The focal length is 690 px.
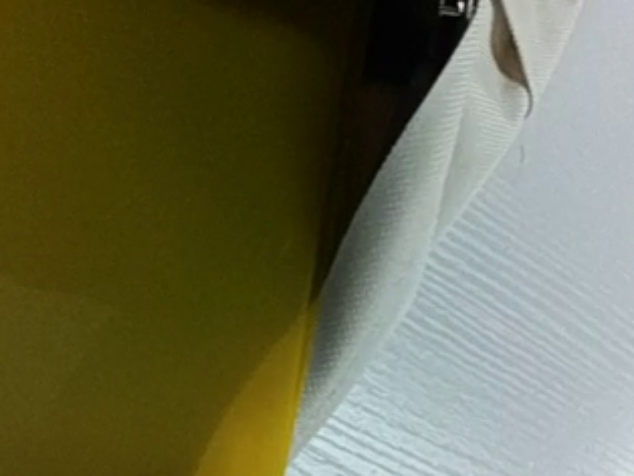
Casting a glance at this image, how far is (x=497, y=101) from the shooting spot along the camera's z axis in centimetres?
15.6

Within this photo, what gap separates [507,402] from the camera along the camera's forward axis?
21.8 centimetres

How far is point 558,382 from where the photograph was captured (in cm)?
22.8

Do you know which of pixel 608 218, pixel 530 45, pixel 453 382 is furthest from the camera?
pixel 608 218

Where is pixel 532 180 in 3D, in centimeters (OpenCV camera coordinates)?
(7.6, -2.0, 23.5)

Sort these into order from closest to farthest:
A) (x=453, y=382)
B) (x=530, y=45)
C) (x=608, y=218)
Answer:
1. (x=530, y=45)
2. (x=453, y=382)
3. (x=608, y=218)

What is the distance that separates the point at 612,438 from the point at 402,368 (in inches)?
3.85

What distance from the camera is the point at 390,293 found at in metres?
0.134

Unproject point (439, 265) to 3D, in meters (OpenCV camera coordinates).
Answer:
(0.039, 0.009, 0.215)

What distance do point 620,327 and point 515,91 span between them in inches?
5.04

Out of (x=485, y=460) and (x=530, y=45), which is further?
(x=485, y=460)

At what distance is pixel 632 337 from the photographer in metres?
0.245

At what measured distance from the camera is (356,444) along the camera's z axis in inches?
7.71

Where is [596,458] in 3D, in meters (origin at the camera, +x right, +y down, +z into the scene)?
(0.104, 0.081, 0.231)

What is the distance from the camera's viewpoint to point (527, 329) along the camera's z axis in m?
0.225

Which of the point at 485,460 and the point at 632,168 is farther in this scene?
the point at 632,168

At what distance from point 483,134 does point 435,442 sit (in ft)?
0.332

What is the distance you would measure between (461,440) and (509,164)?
0.311 ft

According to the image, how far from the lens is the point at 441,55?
123 millimetres

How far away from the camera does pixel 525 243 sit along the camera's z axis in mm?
230

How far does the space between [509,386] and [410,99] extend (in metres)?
0.130

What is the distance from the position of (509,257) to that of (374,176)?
0.380 feet
